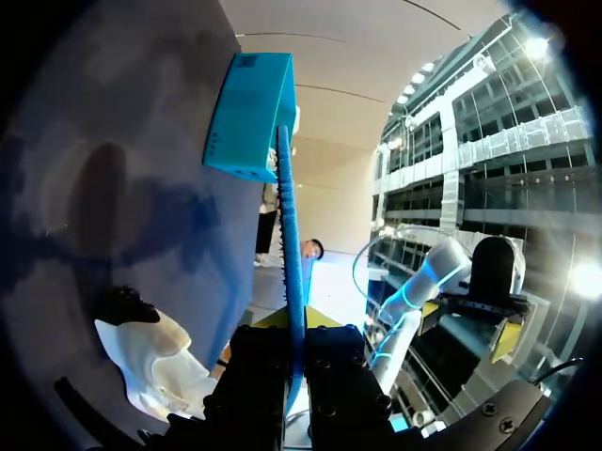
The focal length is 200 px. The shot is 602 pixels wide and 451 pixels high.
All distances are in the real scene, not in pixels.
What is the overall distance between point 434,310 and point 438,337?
19.715 feet

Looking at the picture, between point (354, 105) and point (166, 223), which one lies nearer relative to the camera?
point (166, 223)

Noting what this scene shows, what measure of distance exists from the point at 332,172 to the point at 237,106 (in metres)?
2.33

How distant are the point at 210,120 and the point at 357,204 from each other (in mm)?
2356

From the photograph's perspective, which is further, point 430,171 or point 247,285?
point 430,171

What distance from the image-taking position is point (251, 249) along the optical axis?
39.08 inches

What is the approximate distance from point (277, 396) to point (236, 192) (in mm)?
632

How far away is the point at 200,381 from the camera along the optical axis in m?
0.20

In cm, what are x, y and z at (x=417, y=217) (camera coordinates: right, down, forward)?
(366.5, -39.4, 541.6)

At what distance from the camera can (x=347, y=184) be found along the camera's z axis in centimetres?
252.6

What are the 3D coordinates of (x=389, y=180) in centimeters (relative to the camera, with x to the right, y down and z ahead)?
(326.4, -177.9, 650.2)

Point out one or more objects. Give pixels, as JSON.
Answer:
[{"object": "insole", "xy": [290, 263]}]

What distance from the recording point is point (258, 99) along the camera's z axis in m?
0.34

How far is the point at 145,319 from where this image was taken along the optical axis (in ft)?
0.49

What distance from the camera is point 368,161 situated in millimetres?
2575

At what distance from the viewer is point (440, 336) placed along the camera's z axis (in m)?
3.82

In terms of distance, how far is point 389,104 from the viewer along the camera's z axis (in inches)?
73.54

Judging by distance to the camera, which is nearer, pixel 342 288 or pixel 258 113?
pixel 258 113
